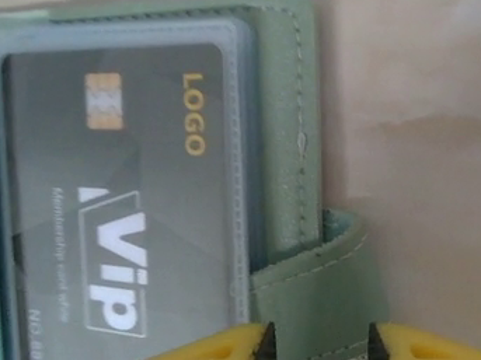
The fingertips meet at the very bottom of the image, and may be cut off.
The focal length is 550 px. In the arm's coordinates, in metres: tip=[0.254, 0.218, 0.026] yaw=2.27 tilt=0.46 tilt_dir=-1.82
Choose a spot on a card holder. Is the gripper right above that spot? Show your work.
Card holder: at (292, 81)
Spot straight below the gripper: (338, 325)
Error right in the picture: about -0.011 m
Error up in the picture: about 0.046 m
Picture right, in the arm's axes = (cos(yaw), sin(yaw)) = (cos(2.27), sin(2.27)) = (-0.644, 0.765)
Picture up, in the arm's axes = (-sin(yaw), cos(yaw)) = (-0.765, -0.644)
Move = error right * picture right + error up * picture up = -0.011 * (-0.644, 0.765) + 0.046 * (-0.765, -0.644) = (-0.028, -0.038) m
Goal = tip + move = (0.254, 0.218) + (-0.028, -0.038) = (0.226, 0.180) m
Distance to move = sqrt((-0.028)^2 + (-0.038)^2) = 0.047 m
Lined up (within 0.02 m)? 0.047 >= 0.02, so no
